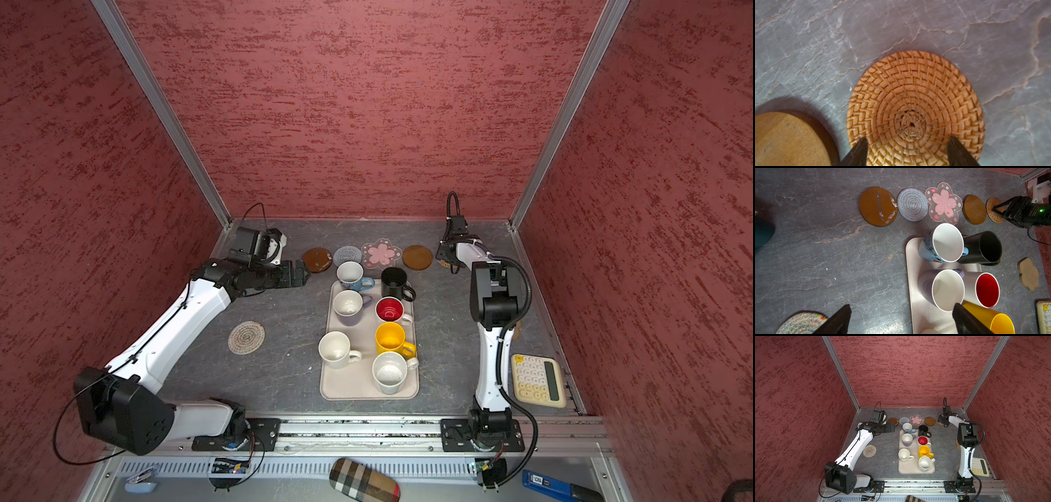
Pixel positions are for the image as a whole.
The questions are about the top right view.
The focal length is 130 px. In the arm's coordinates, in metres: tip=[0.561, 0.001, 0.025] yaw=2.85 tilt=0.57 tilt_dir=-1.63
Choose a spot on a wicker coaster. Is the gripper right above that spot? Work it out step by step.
Wicker coaster: at (915, 90)
Going straight down, the gripper lands at: (907, 143)
Offset right in the picture: about 0.006 m
Offset up in the picture: about 0.038 m
Picture right, in the arm's axes = (cos(yaw), sin(yaw)) = (cos(2.85), sin(2.85)) = (-0.958, 0.287)
Picture up, in the arm's axes = (-sin(yaw), cos(yaw)) = (-0.287, -0.958)
Move = offset right * picture right + offset up * picture up = 0.006 * (-0.958, 0.287) + 0.038 * (-0.287, -0.958) = (-0.017, -0.035) m
Target = tip + move = (0.561, 0.001) + (-0.017, -0.035) = (0.544, -0.034) m
Length of the move = sqrt((-0.017)^2 + (-0.035)^2) = 0.039 m
Lined up (within 0.02 m)? 0.039 >= 0.02, so no
